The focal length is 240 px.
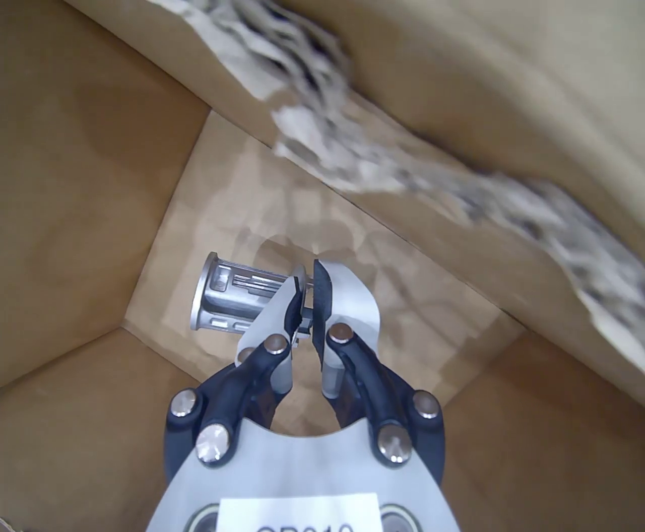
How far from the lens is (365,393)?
70mm

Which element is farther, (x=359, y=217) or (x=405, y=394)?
(x=359, y=217)

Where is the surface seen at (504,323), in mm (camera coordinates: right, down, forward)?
(154, 50, 190)

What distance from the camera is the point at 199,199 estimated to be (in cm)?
20.5

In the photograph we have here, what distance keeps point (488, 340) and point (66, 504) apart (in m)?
0.305

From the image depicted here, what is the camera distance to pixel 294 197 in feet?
0.635

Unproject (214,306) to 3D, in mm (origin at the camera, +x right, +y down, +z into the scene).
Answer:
(-54, 25, 133)

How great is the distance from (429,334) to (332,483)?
171 mm

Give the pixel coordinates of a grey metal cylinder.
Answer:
(228, 299)

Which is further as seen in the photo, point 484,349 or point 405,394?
point 484,349

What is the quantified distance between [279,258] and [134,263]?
0.131 metres

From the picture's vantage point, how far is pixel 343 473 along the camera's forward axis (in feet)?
0.182

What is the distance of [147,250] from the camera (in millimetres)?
219

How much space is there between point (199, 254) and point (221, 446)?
0.597 feet

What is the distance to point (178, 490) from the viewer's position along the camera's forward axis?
5.1 centimetres

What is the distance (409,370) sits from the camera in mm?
206

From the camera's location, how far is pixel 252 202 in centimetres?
19.9
